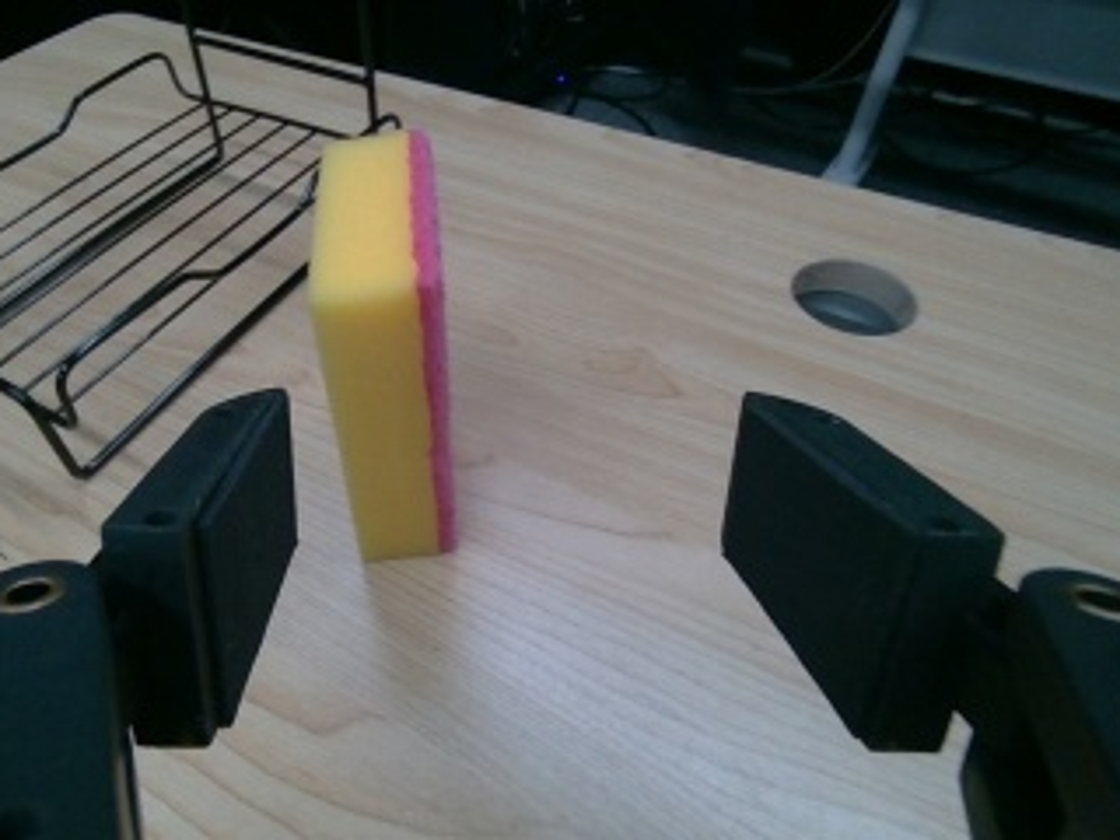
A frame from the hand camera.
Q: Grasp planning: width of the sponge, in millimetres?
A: 29mm.
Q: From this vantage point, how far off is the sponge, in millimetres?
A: 164mm.
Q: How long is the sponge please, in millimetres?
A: 122mm.
